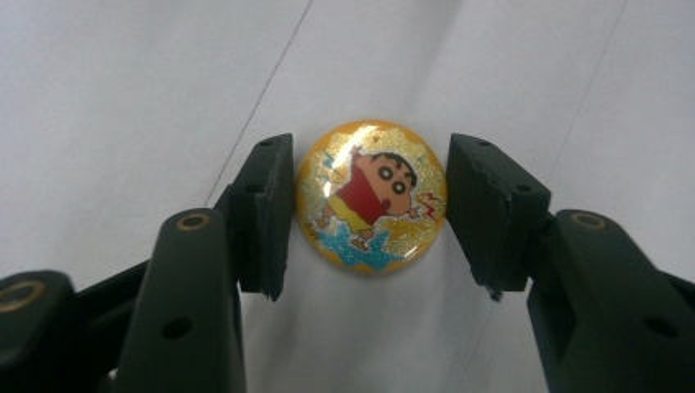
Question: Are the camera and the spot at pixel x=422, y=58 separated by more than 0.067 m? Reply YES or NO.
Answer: YES

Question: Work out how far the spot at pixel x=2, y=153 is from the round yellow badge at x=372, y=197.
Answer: 0.111 m

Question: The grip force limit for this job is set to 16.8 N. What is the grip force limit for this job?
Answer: 16.8 N

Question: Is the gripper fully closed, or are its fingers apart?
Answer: The fingers are apart, with a badge between them.

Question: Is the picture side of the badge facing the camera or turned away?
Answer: Facing the camera

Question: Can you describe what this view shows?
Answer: A round, shiny badge with a cartoon child in a red top and yellow shorts sits between two dark gripper fingers. The badge has a yellow rim and a glittery yellow and blue background. Behind it is a plain whitish surface with a few thin lines running across it.

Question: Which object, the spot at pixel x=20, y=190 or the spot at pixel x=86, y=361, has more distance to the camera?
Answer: the spot at pixel x=20, y=190

